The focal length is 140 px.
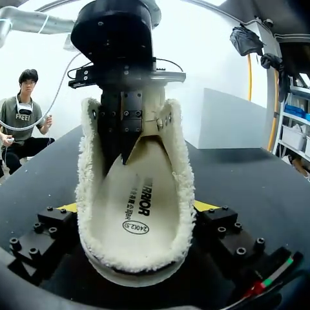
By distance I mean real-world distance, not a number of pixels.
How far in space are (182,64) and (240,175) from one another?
1.55 metres

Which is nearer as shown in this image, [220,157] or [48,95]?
[220,157]

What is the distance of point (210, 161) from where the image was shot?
0.25m

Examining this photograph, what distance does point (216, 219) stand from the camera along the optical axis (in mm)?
67

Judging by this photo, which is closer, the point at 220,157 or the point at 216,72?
the point at 220,157

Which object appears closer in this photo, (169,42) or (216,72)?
(169,42)

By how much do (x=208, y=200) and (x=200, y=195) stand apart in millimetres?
13

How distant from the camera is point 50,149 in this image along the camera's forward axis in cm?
24.8

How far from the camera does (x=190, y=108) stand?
0.33 meters

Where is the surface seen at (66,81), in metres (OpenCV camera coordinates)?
(-1.008, -0.868, 1.165)

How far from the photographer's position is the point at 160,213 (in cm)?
8.8

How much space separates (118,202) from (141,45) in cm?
13.6

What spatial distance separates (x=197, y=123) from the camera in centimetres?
30.1

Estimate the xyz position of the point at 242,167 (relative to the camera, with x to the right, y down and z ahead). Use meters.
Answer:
(0.175, 0.025, 0.232)

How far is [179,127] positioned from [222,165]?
0.585 feet

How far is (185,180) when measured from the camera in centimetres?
8.8

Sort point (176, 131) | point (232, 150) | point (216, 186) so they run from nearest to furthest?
point (176, 131) < point (216, 186) < point (232, 150)

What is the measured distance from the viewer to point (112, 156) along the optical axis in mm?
137

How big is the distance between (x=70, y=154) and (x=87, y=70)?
0.18 m

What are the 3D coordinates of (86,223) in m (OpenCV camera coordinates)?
(-0.038, 0.039, 0.063)

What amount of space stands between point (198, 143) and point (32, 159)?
0.37 metres

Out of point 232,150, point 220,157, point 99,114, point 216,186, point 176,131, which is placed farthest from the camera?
point 232,150

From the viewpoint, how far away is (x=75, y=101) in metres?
1.29
